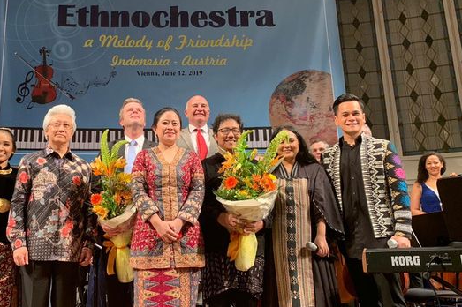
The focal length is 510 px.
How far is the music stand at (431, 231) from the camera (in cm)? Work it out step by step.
Opposite edges: (412, 229), (447, 229)
Physical size ≈ 21.6 cm
Size in the image = 447 - 412 = 35 px
Distance = focal length * physical size / size in the image = 510 * 21.6 / 35 = 314.7 cm
